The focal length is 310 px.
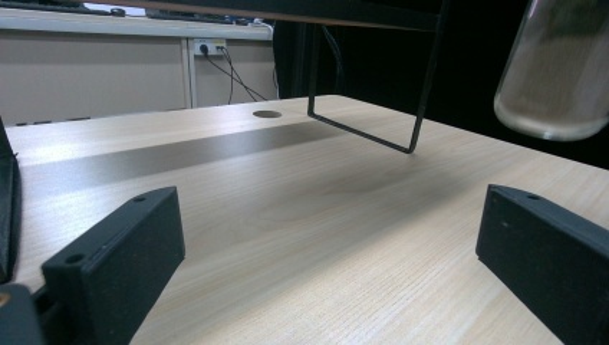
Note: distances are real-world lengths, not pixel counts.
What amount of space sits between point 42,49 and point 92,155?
130.5cm

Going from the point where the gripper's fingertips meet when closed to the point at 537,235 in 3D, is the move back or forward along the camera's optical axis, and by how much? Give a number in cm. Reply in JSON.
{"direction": "back", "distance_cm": 4.2}

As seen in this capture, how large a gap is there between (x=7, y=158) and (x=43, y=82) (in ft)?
4.330

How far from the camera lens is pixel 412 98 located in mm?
1260

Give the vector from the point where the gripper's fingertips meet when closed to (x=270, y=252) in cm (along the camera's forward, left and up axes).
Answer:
(10.5, 3.3, -4.8)

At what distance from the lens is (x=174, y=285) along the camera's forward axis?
183 millimetres

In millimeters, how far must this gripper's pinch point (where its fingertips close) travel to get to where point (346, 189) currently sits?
208

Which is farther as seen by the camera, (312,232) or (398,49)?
(398,49)

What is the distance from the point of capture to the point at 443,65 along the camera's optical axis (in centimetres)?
113.6

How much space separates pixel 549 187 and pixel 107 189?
1.567ft

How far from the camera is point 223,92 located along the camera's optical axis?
70.74 inches

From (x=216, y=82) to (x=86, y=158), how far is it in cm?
151.8

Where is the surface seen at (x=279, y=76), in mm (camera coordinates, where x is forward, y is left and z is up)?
(1759, 143, 542)

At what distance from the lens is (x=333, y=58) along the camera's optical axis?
1.545 metres

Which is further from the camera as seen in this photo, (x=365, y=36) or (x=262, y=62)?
(x=262, y=62)

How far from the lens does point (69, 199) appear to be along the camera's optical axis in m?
0.259

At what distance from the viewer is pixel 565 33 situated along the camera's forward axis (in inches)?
6.50

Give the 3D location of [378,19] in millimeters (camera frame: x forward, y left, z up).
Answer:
(302, -72, 149)

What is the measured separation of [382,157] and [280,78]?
144.9 centimetres

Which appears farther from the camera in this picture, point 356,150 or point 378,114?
point 378,114

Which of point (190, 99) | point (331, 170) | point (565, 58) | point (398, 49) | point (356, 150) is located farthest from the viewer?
point (190, 99)

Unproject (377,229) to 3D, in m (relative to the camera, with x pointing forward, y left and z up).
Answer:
(0.256, -0.059, -0.046)

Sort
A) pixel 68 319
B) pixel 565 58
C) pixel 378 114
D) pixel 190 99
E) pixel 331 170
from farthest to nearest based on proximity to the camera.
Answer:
pixel 190 99 > pixel 378 114 > pixel 331 170 > pixel 565 58 > pixel 68 319

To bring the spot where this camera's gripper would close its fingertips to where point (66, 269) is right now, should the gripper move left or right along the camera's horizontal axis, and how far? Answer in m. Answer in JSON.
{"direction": "left", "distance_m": 0.053}

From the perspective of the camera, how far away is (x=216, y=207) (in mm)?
266

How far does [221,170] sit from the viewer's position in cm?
33.4

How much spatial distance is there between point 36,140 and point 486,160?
1.903ft
